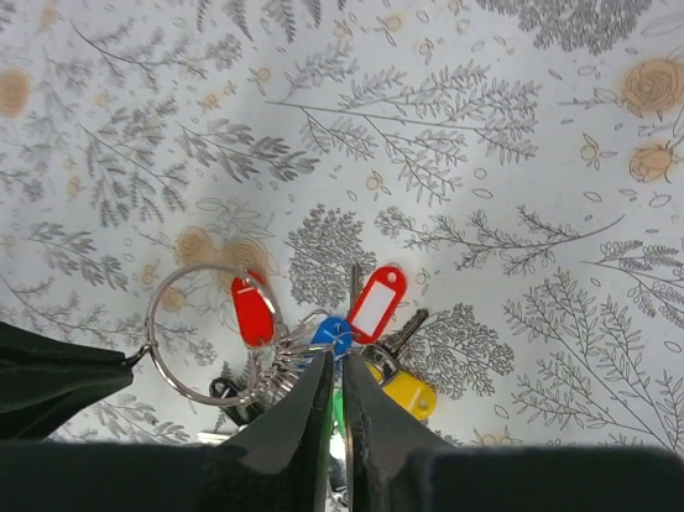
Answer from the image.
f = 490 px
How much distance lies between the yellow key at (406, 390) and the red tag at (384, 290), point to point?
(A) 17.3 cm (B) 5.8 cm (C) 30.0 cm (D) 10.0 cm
B
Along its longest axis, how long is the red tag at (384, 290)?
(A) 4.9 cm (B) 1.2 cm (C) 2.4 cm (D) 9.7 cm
A
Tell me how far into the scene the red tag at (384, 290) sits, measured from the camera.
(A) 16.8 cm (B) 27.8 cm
B
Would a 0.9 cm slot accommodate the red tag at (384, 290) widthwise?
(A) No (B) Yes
A
